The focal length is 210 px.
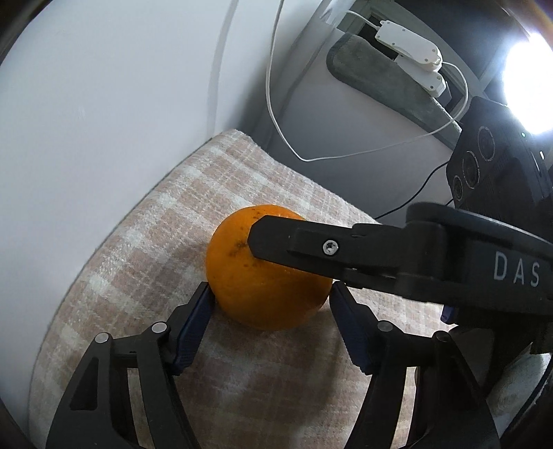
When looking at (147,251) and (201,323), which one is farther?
(147,251)

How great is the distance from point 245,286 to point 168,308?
0.05 m

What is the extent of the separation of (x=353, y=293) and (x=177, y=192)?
6.59 inches

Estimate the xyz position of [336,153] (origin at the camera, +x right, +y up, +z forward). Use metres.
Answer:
(0.115, 0.137, 0.352)

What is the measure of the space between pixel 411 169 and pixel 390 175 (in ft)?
0.14

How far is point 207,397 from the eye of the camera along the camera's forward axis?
0.279 ft

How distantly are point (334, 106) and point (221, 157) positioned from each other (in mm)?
230

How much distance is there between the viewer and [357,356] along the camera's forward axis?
0.07 meters

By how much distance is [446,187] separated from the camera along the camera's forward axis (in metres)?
0.31

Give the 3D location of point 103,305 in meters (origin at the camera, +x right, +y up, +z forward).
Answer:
(-0.095, -0.043, 0.086)

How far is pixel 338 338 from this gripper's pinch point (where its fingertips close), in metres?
0.07

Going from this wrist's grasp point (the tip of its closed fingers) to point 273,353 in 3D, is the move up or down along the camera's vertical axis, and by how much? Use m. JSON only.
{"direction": "down", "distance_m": 0.042}

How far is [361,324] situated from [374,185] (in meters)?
0.35

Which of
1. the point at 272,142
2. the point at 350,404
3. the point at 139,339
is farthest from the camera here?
the point at 272,142

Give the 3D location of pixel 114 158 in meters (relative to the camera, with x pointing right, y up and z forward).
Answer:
(-0.083, 0.038, 0.084)

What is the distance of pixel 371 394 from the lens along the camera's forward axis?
0.141 ft

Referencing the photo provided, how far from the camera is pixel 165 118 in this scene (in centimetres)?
11.0

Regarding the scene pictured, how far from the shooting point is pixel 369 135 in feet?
1.02

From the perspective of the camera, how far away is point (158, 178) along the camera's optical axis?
147mm

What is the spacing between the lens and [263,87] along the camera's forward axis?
0.854ft

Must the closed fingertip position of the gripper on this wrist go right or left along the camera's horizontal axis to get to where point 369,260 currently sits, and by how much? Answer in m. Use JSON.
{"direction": "right", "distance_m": 0.029}

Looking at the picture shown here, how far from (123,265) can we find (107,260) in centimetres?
1.2

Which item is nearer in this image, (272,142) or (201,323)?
(201,323)

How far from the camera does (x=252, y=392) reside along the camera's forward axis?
9.7 centimetres

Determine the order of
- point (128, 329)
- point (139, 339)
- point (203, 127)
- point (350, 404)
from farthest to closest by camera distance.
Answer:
point (203, 127)
point (350, 404)
point (128, 329)
point (139, 339)

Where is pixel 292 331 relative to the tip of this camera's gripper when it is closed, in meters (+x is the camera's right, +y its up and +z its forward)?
(0.014, -0.033, 0.000)

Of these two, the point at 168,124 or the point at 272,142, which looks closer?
the point at 168,124
